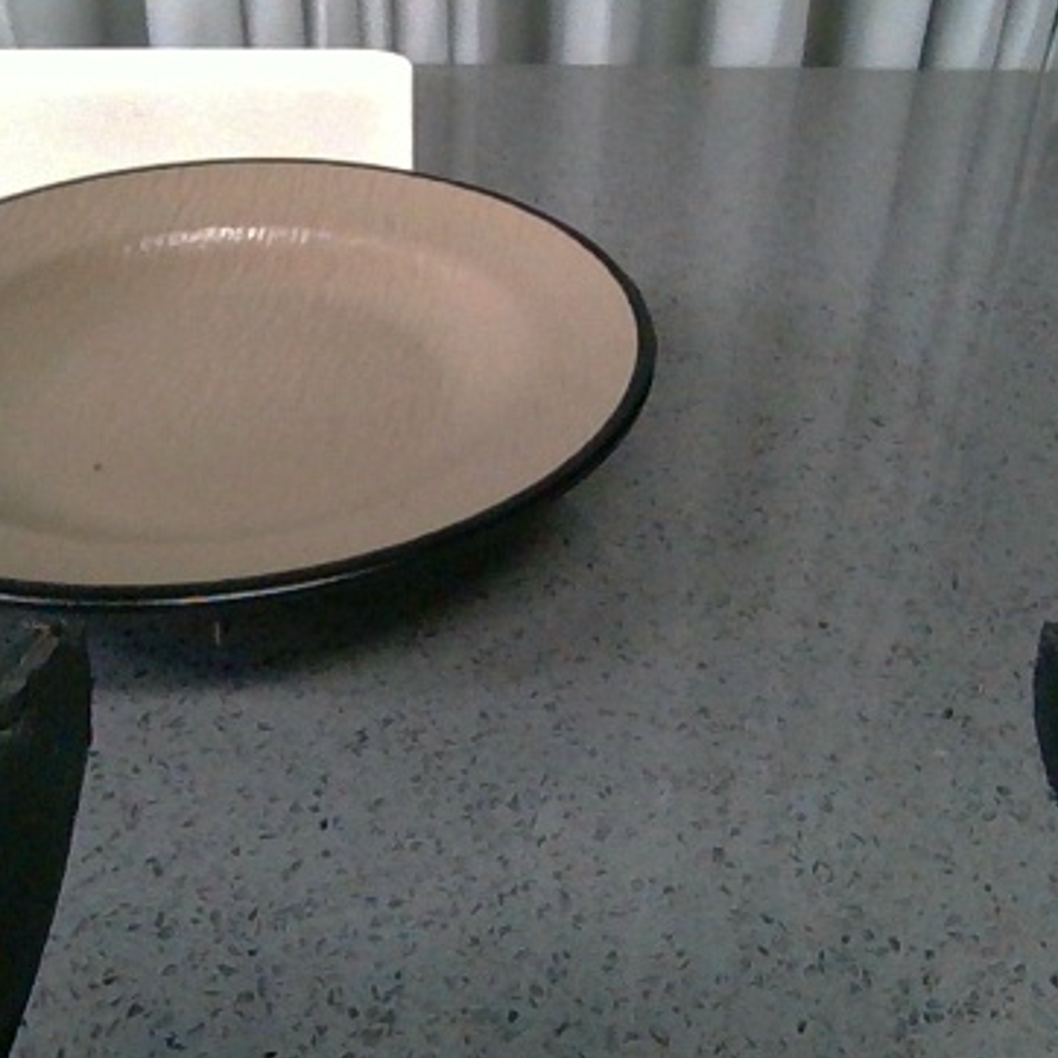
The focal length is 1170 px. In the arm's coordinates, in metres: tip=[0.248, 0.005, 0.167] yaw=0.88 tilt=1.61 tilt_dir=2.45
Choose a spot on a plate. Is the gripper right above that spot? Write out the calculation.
Plate: at (159, 387)
Going straight down, the gripper lands: below the image
Offset right in the image: about -0.092 m
Offset up in the image: about 0.216 m
Image right, in the arm's axes = (cos(yaw), sin(yaw)) = (cos(0.88), sin(0.88)) = (0.637, 0.771)
Image up, in the arm's axes = (-sin(yaw), cos(yaw)) = (-0.771, 0.637)
Move = offset right * image right + offset up * image up = -0.092 * (0.637, 0.771) + 0.216 * (-0.771, 0.637) = (-0.225, 0.067) m
New position = tip + move = (0.248, 0.005) + (-0.225, 0.067) = (0.023, 0.072) m
Distance to move = sqrt((-0.225)^2 + 0.067^2) = 0.235 m
Lined up (within 0.02 m)? 0.235 >= 0.02, so no
